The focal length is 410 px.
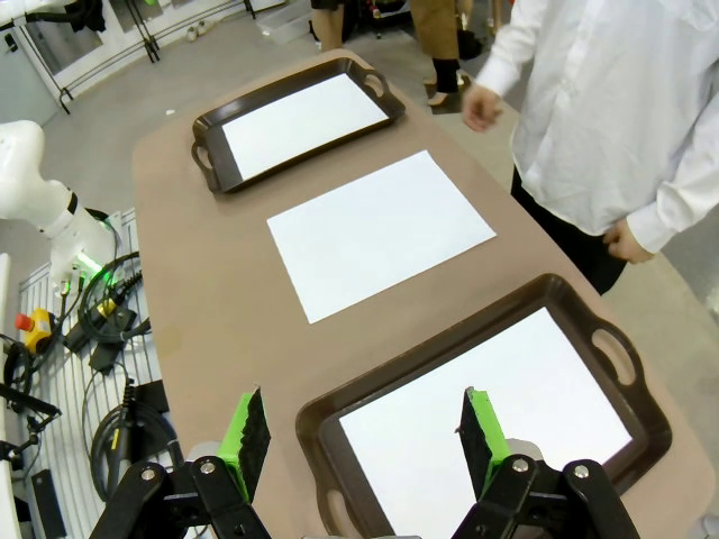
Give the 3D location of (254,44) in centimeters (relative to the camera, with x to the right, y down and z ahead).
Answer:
(-92.4, -204.3, 297.5)

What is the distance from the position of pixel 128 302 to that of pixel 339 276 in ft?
1.717

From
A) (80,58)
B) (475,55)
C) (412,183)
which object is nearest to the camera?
(412,183)

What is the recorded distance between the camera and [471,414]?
12.1 cm

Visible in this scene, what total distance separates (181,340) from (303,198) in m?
0.302

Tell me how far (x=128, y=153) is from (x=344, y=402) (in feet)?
9.082

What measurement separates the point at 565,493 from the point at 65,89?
496.4cm

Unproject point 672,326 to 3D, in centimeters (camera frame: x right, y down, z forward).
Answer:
(124.0, 17.5, 127.8)

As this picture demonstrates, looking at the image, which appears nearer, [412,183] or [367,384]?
[367,384]

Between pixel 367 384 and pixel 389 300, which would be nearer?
pixel 367 384

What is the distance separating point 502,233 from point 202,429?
1.653ft

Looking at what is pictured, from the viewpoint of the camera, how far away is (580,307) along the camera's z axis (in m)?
0.468

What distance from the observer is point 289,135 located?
747 mm

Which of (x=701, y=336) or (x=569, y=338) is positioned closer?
(x=569, y=338)

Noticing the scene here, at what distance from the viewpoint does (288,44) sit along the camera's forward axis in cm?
285.8

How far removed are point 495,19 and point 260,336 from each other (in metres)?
2.849

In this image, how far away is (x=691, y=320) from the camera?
4.176 ft

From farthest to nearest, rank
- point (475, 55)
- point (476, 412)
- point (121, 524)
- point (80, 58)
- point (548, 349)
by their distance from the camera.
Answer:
point (80, 58)
point (475, 55)
point (548, 349)
point (476, 412)
point (121, 524)

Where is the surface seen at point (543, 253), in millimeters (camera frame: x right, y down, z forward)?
(260, -42, 542)

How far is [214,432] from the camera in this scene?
0.483 metres

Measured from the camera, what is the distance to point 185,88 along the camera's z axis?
276.4 cm

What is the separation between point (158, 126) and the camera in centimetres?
253.8

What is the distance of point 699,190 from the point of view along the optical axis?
1.368ft
